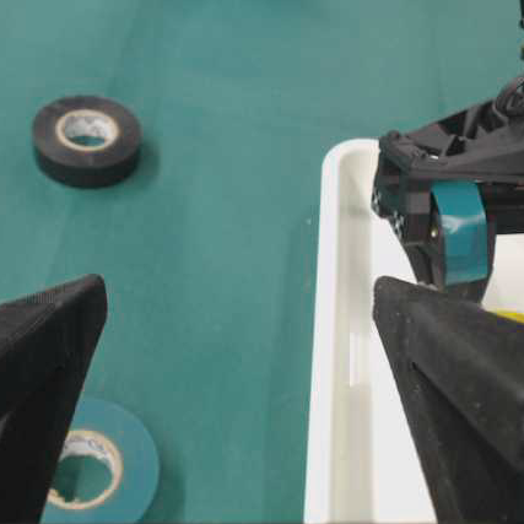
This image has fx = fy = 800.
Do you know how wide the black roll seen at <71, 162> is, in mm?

about 62 mm

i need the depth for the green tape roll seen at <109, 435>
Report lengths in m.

about 0.360 m

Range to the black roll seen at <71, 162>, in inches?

about 18.2 in

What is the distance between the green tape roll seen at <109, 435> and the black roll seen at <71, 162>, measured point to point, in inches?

about 6.9 in

